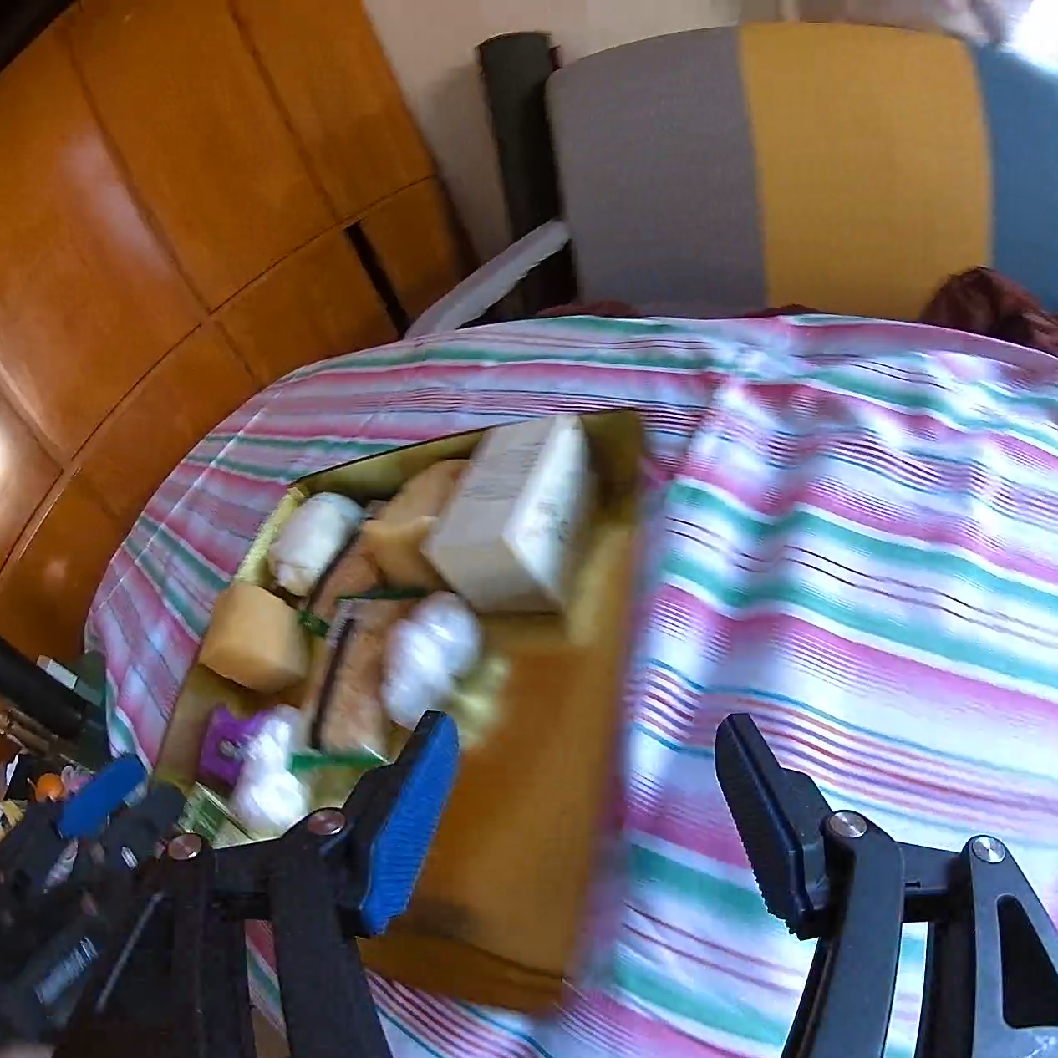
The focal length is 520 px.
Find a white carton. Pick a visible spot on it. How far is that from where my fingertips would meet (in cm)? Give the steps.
Where the fingertips would meet: pixel (588, 725), depth: about 12.9 cm
White carton: pixel (501, 541), depth: about 21.9 cm
Forward = object depth - fingertip depth = 21.9 - 12.9 = 9.0 cm
Right of the fingertips: about -3.7 cm
Down from the fingertips: about -5.5 cm
Total distance = sqrt(forward^2 + right^2 + down^2) = sqrt(9.0^2 + (-3.7)^2 + (-5.5)^2) = 11.2 cm
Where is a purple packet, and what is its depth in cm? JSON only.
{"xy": [227, 733], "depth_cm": 23.8}
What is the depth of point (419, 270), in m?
1.071
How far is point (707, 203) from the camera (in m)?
0.659
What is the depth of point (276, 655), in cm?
26.7
